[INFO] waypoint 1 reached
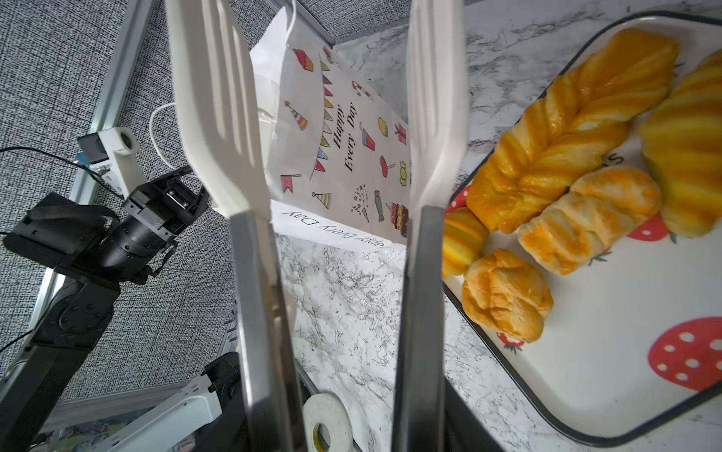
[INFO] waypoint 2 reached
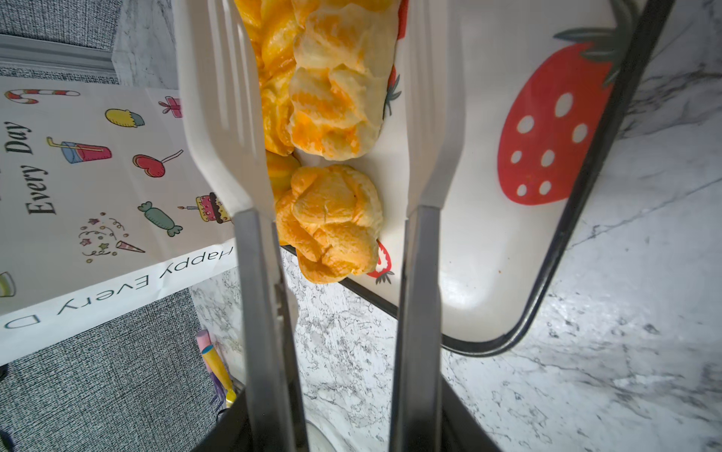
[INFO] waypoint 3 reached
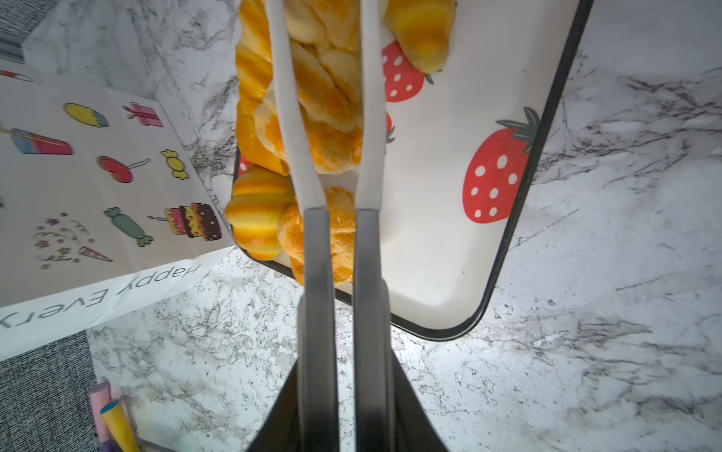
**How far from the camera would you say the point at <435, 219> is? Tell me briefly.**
The point at <435, 219> sits 8.3 inches from the camera.

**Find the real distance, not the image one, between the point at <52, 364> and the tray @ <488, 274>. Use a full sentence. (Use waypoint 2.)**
Taking depth into account, the point at <52, 364> and the tray @ <488, 274> are 31.6 inches apart.

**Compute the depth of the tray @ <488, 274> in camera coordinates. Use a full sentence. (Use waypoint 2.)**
Along the camera's viewing axis, the tray @ <488, 274> is 6.0 inches out.

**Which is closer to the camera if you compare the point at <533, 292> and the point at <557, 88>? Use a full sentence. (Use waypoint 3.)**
Looking at the point at <533, 292> and the point at <557, 88>, the camera sits closer to the point at <557, 88>.

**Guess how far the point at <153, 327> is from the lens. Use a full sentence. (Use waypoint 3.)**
By my estimate, the point at <153, 327> is 15.8 inches from the camera.

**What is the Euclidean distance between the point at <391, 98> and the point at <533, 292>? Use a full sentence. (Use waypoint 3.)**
The direct distance between the point at <391, 98> and the point at <533, 292> works out to 7.2 inches.

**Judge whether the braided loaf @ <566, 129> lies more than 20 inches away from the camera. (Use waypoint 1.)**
No

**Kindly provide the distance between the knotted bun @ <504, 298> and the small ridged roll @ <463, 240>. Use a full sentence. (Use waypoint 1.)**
Taking depth into account, the knotted bun @ <504, 298> and the small ridged roll @ <463, 240> are 2.9 inches apart.

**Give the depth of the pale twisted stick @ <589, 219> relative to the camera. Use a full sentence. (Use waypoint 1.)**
The estimated depth of the pale twisted stick @ <589, 219> from the camera is 9.3 inches.

